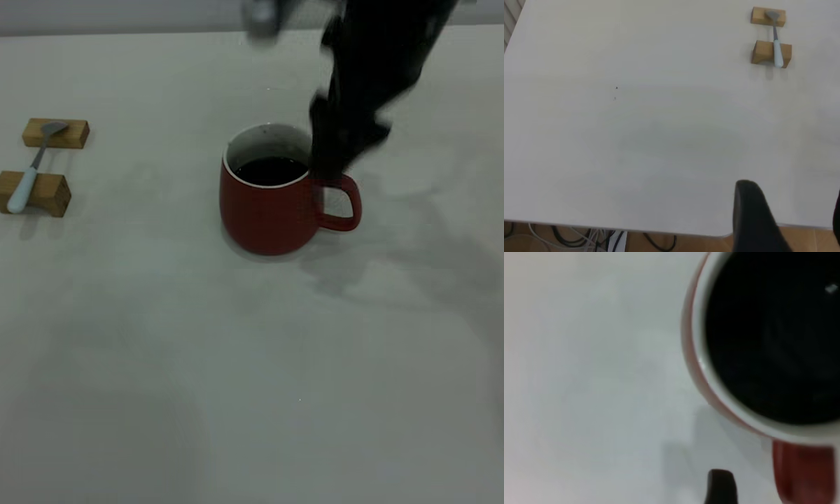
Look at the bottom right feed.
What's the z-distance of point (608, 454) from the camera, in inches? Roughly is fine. Around 10 in.
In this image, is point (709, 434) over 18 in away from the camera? No.
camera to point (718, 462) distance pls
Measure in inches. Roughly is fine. Approximately 10 in.
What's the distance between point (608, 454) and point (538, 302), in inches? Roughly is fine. approx 4 in
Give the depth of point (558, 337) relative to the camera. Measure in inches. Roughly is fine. Close to 10 in.
